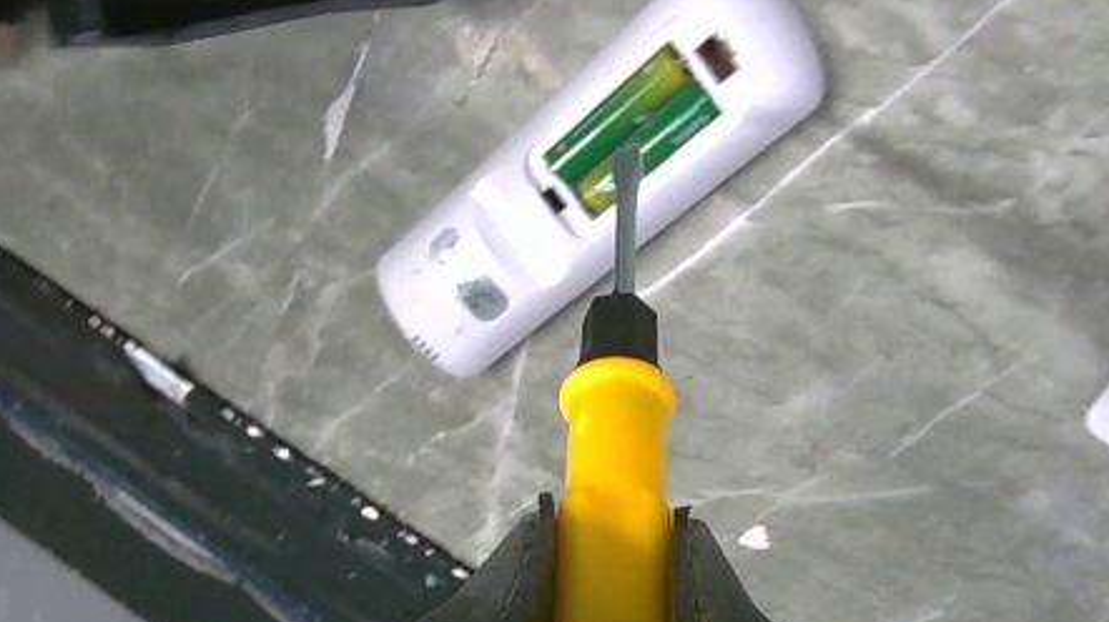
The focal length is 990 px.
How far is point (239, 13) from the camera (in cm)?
21.7
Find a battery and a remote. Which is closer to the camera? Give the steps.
Battery: pixel (646, 104), depth ≈ 24.3 cm
Remote: pixel (470, 267), depth ≈ 27.4 cm
Compare the depths: 24.3 < 27.4
Answer: battery
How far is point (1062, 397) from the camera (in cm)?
25.5
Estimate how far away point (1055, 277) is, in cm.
24.5
